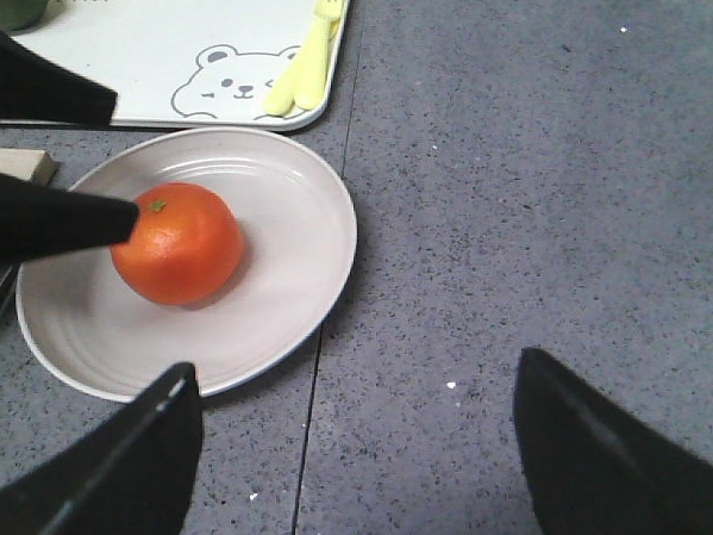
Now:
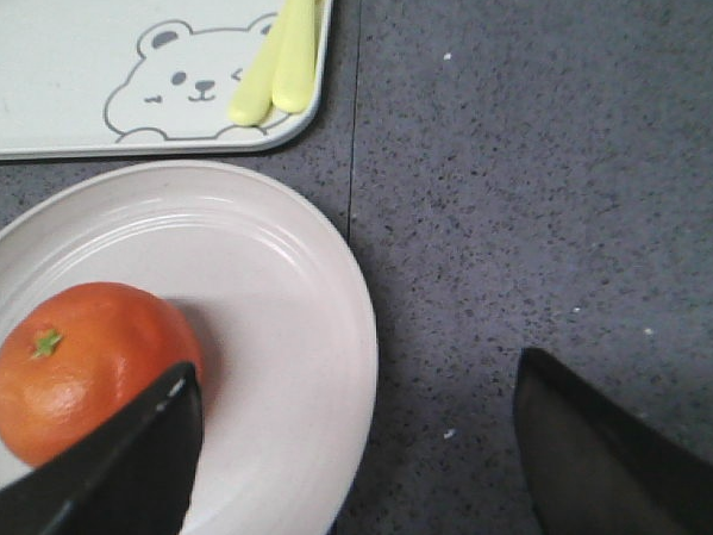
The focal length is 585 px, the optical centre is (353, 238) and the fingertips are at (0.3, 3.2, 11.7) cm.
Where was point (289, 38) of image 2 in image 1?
[308, 62]
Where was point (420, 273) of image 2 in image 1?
[387, 211]
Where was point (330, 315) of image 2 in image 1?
[326, 226]
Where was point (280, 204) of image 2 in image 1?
[299, 159]
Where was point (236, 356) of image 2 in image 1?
[260, 251]
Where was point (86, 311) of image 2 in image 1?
[180, 192]
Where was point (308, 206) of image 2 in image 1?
[319, 159]
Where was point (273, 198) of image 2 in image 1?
[294, 155]
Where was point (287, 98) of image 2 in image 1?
[304, 99]
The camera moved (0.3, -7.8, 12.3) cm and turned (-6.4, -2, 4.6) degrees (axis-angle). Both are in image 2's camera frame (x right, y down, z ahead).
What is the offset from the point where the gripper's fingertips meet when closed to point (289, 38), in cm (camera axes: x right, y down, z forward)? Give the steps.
Same point in image 1: (308, 62)
Lens distortion: small
Corrected for the turn = (308, 62) rotated by (6.4, 2, -4.6) degrees = (310, -8)
Parallax in y = -8 - 38 = -46 px
Pixels from centre = -8 - 238 = -246 px
Depth = (focal length * move down - pixels from centre * move ahead) / parallax = (585 * (-7.8) - (-246) * 12.3) / (-46) = (-4563 - (-3025.8)) / (-46) = -1537.2 / (-46) = 33.4 cm
Right of the camera = (x - centre x) * depth / focal length = (289 - 353) * 33.4 / 585 = -3.7 cm
Down from the camera = (y - centre y) * depth / focal length = (38 - 238) * 33.4 / 585 = -11.4 cm
Offset = (right, down, depth) - fingertips = (-3.7, -11.4, 33.4) - (0.3, 3.2, 11.7) = (-4.0, -14.6, 21.7) cm
Is that point where the fingertips would close? no
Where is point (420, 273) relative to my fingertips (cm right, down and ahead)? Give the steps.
Same point in image 1: (387, 211)
Lens distortion: small
Corrected for the turn = (387, 211) rotated by (6.4, 2, -4.6) degrees = (403, 141)
Parallax in y = 141 - 273 = -132 px
Pixels from centre = 141 - 238 = -97 px
Depth = (focal length * move down - pixels from centre * move ahead) / parallax = (585 * (-7.8) - (-97) * 12.3) / (-132) = (-4563 - (-1193.1)) / (-132) = -3369.9 / (-132) = 25.5 cm
Right of the camera = (x - centre x) * depth / focal length = (420 - 353) * 25.5 / 585 = 2.9 cm
Down from the camera = (y - centre y) * depth / focal length = (273 - 238) * 25.5 / 585 = 1.5 cm
Offset = (right, down, depth) - fingertips = (2.9, 1.5, 25.5) - (0.3, 3.2, 11.7) = (2.6, -1.7, 13.8) cm
Is that point where the fingertips would close? no
